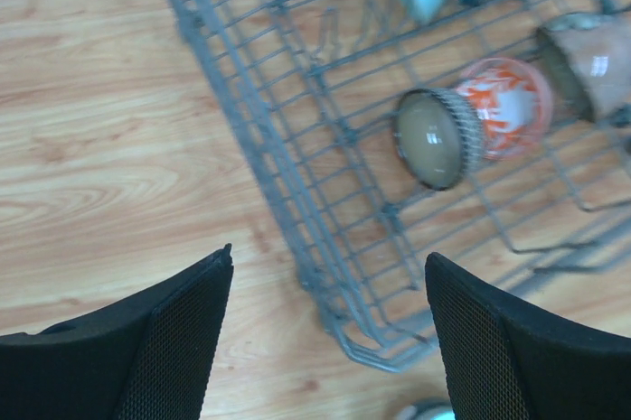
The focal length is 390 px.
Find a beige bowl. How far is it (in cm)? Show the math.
Location: (586, 41)
Edges: (568, 13), (619, 107)
Apparent size = √((619 − 568)² + (107 − 13)²) = 107 px
Real size ≈ 11.3 cm
Distance = focal length × real size ÷ apparent size = 390 × 11.3 ÷ 107 = 41.2 cm
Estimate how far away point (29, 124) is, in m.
0.449
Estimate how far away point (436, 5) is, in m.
0.430
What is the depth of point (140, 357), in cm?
7.8
